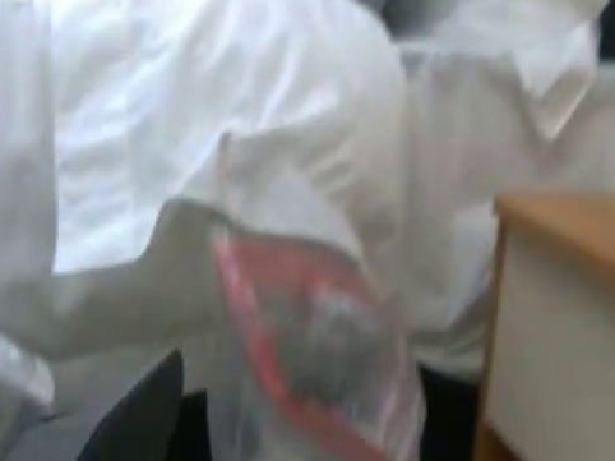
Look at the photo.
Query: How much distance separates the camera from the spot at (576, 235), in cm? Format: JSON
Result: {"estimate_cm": 43.5}
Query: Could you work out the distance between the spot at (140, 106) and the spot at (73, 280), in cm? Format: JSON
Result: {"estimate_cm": 11.5}
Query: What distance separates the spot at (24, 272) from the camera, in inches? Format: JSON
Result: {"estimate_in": 18.1}
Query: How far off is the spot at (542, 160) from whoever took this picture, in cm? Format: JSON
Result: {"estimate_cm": 65.0}
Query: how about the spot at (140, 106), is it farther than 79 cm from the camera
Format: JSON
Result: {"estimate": false}
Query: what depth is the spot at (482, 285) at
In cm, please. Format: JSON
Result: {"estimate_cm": 62.6}
